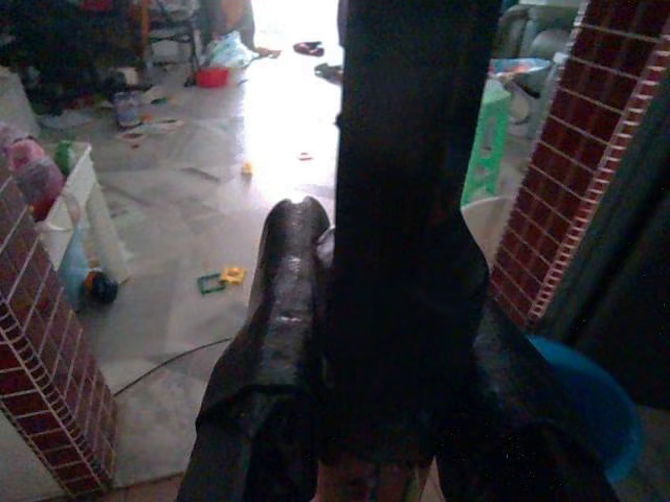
* **3D dist the surface at (514,332) to the surface at (597,201) (millimetres):** 771
* **which farther the surface at (530,292) or the surface at (94,185):** surface at (94,185)
* **the surface at (608,122) depth (from camera) (millimetres):** 669
* **camera depth of the surface at (514,332) (millimetres):** 67
* **the surface at (178,313) camera range (millimetres):** 1141
* **greater camera distance (the surface at (94,195), the surface at (597,201)):** surface at (94,195)
* **direct distance the surface at (178,313)–the surface at (530,292) (millimetres):** 867
